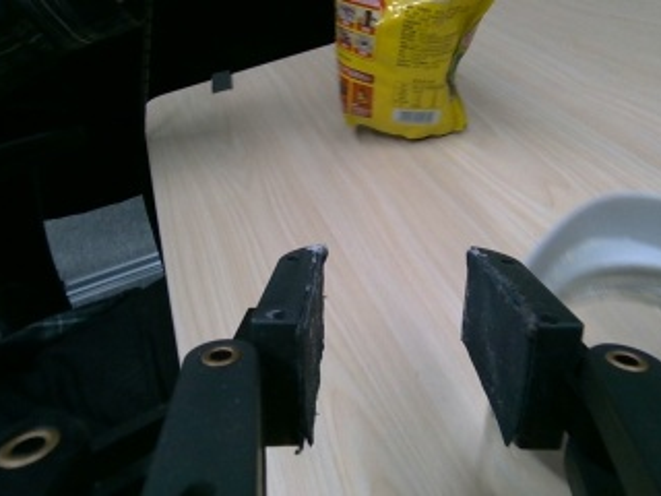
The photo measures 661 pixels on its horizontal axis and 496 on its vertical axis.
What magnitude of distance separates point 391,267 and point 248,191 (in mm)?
134

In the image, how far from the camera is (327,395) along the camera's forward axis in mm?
209

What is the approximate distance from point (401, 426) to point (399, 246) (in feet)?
0.359

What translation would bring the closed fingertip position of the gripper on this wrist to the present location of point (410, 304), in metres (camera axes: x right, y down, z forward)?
(0.028, 0.024, 0.125)

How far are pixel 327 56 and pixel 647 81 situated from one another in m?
0.304

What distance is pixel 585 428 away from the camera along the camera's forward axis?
6.6cm

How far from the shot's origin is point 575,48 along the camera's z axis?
1.360 feet

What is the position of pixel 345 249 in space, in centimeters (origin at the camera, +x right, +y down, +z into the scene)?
(1.0, 0.1, 27.5)

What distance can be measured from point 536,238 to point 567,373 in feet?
0.668

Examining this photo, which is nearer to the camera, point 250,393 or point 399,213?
point 250,393

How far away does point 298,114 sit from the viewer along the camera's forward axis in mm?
407

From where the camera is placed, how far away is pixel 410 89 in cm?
31.1

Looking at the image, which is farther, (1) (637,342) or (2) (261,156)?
(2) (261,156)

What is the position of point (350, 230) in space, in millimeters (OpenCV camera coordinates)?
(13, -11, 286)

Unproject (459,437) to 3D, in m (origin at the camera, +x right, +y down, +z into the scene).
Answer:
(0.054, 0.079, 0.184)

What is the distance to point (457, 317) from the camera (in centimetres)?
22.6

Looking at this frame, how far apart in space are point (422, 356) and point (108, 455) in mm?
171

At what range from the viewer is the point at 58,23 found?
0.970 ft

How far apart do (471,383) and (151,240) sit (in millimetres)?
1279

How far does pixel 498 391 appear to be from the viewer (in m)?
0.082

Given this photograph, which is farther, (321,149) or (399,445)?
(321,149)

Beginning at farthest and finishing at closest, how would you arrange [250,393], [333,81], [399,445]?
[333,81] → [399,445] → [250,393]

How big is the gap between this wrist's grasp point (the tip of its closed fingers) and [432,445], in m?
0.108

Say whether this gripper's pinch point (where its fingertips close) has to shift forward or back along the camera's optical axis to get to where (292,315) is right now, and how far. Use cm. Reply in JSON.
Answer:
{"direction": "back", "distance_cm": 3.8}

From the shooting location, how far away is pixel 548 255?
123mm

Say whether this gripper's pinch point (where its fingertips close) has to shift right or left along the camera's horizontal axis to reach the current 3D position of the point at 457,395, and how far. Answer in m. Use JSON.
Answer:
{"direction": "right", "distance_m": 0.043}

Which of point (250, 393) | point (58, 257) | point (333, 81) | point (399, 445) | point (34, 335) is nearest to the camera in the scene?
point (250, 393)
